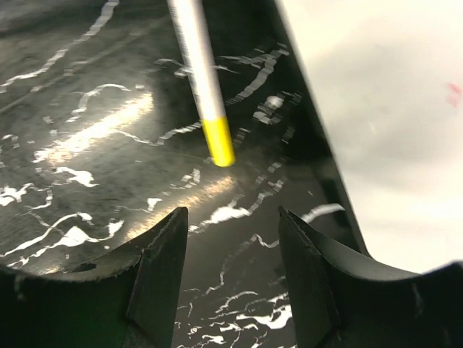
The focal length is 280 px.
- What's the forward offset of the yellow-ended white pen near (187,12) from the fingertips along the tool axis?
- 7.6 centimetres
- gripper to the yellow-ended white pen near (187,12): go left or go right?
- left
